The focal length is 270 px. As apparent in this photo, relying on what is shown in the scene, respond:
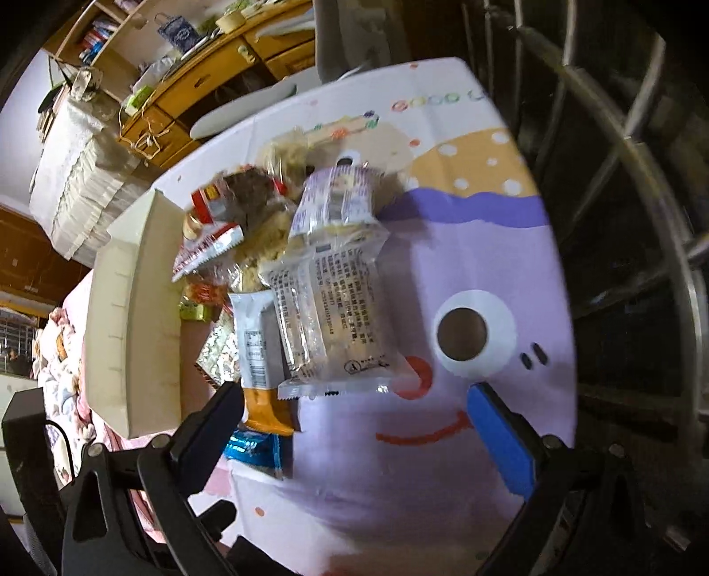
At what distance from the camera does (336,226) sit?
0.639 feet

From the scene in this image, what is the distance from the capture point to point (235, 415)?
0.332 feet

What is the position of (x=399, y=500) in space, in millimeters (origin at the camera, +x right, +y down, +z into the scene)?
(35, 161, 180)

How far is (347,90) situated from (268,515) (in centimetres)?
53.1

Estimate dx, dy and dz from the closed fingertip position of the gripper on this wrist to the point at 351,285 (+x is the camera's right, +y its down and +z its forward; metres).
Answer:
(-0.004, -0.050, 0.053)

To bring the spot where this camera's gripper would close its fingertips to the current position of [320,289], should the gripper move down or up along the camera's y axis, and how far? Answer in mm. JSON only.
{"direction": "up", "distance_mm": 48}

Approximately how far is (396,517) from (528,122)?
1.819ft

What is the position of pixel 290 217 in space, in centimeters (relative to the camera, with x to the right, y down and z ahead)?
(-6.0, -8.0, 23.3)

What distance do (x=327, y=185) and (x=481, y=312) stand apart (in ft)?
0.519

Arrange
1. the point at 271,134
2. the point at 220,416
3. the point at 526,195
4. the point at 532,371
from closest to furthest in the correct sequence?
the point at 220,416 → the point at 532,371 → the point at 526,195 → the point at 271,134

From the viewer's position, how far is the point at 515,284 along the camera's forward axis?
7.23 inches

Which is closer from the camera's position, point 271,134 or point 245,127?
point 271,134

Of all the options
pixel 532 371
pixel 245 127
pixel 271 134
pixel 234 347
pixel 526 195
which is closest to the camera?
pixel 532 371

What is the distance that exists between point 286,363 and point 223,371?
0.078m

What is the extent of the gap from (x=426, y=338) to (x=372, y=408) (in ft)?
0.227

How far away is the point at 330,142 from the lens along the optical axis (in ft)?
0.895

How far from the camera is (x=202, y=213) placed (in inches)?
7.95

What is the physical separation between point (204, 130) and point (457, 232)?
48.8 centimetres

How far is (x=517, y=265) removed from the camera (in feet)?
0.609

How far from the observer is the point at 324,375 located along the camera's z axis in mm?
181

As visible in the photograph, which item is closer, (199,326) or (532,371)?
(532,371)

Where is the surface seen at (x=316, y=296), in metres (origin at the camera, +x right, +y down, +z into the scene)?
(-0.028, -0.006, 0.185)

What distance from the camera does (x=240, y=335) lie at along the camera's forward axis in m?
0.219

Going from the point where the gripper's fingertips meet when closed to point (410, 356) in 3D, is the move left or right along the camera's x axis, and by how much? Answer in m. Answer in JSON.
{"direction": "right", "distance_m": 0.040}

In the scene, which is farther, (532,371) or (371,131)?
(371,131)

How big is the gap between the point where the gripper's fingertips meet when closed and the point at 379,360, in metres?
0.048

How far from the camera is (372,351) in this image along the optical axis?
0.572 feet
